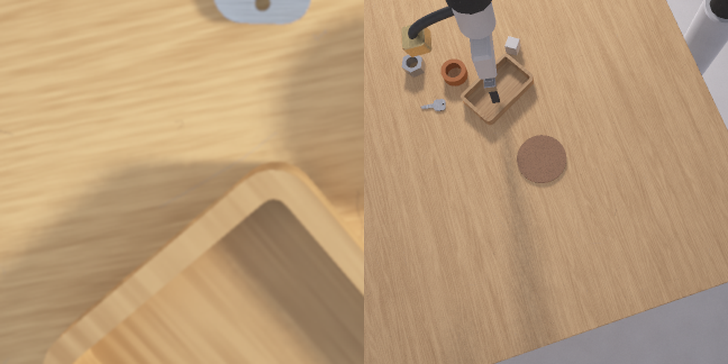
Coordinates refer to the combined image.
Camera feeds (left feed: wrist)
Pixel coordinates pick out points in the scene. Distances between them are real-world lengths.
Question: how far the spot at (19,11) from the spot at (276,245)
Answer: About 0.087 metres

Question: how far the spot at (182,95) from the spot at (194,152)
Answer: About 0.015 metres

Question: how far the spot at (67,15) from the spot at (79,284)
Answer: About 0.070 metres

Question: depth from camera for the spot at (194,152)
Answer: About 0.188 metres

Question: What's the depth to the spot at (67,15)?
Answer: About 0.189 metres

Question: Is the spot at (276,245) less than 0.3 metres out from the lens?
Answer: Yep

